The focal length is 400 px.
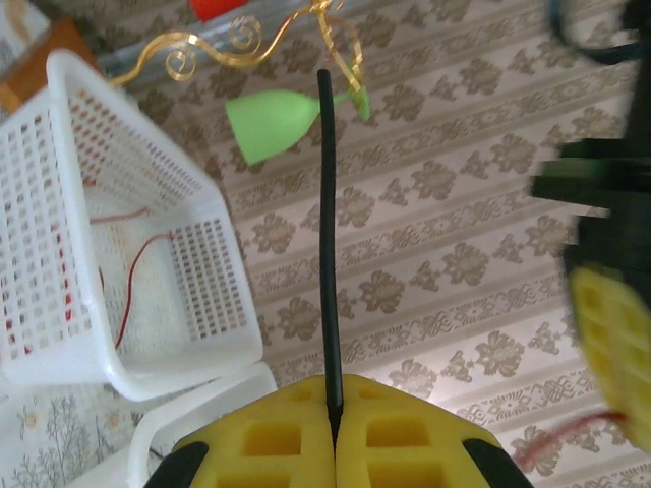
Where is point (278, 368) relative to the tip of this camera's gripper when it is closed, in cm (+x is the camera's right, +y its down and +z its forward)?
(-7.8, 15.6, 51.4)

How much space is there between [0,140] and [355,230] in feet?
1.468

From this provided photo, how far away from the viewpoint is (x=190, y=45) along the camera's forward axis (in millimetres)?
671

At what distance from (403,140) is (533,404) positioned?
444mm

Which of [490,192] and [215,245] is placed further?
[490,192]

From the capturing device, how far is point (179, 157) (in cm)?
47.2

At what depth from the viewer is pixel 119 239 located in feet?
1.537

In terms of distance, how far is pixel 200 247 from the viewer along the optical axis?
0.579 metres

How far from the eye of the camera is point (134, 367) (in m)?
0.405

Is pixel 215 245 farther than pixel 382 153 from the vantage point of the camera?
No

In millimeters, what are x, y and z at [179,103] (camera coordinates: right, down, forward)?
(-260, -246, 690)

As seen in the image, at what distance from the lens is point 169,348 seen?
1.644ft

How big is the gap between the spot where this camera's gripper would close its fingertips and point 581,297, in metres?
0.092

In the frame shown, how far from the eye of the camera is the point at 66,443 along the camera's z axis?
0.309 meters

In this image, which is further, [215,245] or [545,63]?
[545,63]

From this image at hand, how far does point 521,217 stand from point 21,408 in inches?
25.04

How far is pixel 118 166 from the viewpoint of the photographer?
1.401ft

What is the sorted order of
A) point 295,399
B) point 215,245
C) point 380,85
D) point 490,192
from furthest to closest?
1. point 380,85
2. point 490,192
3. point 215,245
4. point 295,399

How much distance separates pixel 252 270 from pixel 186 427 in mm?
244

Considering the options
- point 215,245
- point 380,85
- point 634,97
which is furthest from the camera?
point 380,85

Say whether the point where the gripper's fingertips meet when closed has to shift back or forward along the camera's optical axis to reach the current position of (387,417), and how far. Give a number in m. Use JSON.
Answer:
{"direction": "back", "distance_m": 0.021}

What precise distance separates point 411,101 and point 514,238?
276mm

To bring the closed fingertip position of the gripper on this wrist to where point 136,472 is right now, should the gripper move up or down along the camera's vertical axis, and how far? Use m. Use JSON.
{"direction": "down", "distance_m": 0.094}

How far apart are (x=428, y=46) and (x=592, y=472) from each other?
0.694 m

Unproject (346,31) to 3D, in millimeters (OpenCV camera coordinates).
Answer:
(31, -367, 681)

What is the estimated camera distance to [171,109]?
27.14 inches

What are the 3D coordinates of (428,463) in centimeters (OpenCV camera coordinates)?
(1.5, 3.3, 5.9)
